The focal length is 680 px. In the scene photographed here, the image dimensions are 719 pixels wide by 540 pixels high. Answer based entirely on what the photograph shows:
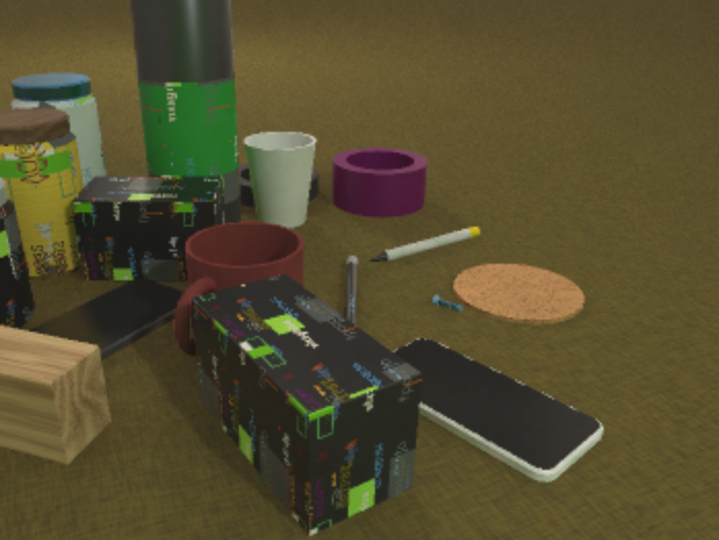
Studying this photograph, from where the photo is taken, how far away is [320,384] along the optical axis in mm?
323

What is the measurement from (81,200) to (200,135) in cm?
12.3

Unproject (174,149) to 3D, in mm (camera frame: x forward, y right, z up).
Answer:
(610, -169, 109)

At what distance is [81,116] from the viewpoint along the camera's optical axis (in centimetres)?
62.2

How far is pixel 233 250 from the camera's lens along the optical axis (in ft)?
1.687

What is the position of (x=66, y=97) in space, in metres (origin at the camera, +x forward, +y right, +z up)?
(0.609, -0.267, 0.156)

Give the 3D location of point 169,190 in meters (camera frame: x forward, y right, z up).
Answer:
(0.577, -0.164, 0.068)

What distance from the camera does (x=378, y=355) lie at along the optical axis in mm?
348

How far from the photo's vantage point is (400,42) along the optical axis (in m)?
2.122

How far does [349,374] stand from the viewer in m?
0.332

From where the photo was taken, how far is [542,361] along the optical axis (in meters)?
0.489

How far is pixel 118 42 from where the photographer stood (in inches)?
81.34

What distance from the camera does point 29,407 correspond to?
358 mm

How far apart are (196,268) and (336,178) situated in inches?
13.07

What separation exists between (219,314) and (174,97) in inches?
11.22
